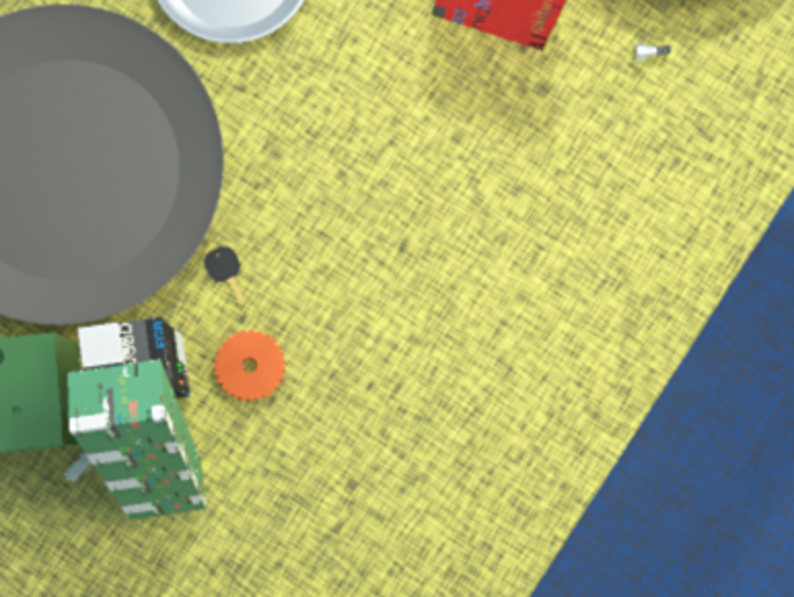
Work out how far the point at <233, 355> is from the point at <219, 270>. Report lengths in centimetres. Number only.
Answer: 7.0
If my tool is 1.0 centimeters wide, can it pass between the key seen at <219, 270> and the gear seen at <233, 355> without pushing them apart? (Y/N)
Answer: Y
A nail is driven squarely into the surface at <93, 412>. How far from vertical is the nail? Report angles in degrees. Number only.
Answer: 22
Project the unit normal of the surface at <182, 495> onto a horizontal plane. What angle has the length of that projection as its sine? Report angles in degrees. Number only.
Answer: 68
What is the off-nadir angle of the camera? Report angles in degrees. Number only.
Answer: 9
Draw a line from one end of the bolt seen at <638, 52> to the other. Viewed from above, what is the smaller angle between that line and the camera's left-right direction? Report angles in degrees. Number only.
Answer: 7
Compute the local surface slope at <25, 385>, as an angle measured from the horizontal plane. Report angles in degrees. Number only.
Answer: 0
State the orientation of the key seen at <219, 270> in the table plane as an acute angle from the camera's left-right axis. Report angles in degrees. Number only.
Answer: 63
